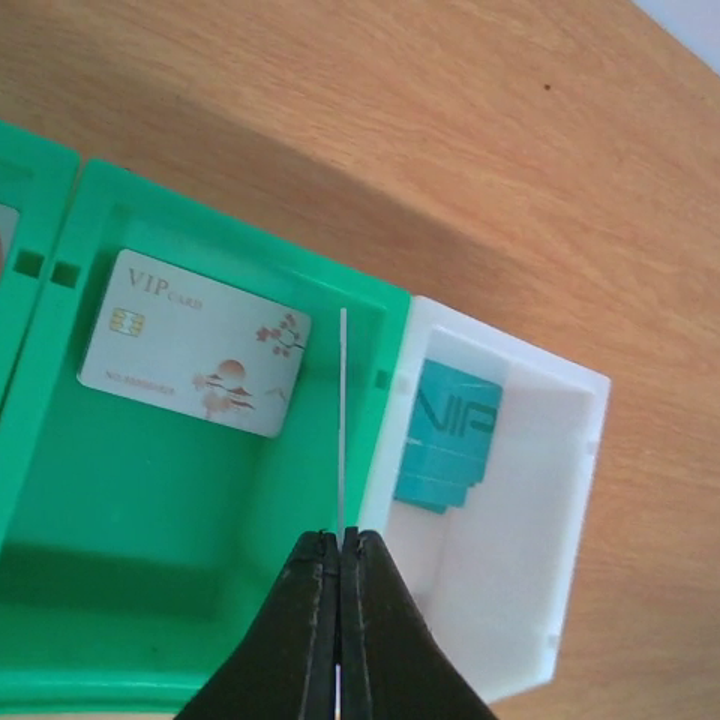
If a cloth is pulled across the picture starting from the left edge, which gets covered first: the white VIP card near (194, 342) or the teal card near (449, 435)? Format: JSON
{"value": "the white VIP card"}
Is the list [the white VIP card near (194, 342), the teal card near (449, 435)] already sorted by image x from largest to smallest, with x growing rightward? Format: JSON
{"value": "no"}
